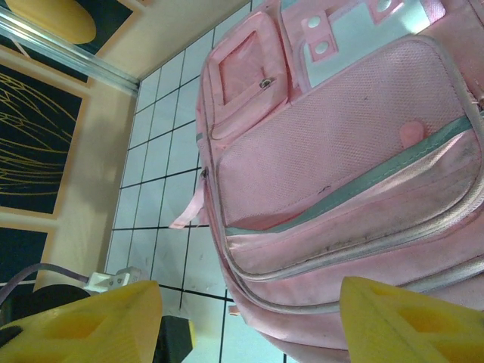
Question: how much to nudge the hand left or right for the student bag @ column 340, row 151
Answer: 7.4 cm right

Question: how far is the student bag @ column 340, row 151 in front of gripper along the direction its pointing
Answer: roughly 15.0 cm

